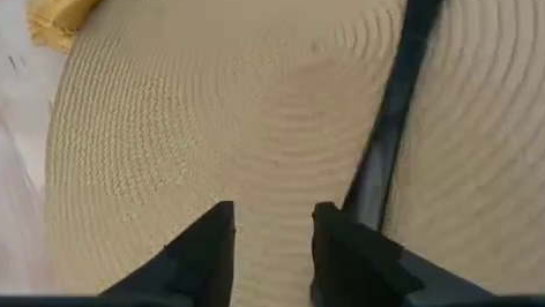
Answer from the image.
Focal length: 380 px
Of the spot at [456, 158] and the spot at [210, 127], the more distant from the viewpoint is the spot at [210, 127].
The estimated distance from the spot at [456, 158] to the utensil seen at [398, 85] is 0.037 metres.
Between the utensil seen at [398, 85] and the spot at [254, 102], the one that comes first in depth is the utensil seen at [398, 85].
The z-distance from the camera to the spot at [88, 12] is 0.260 metres.
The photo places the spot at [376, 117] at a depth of 0.153 metres.
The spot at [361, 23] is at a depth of 0.171 metres.
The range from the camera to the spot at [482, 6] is 0.154 metres.
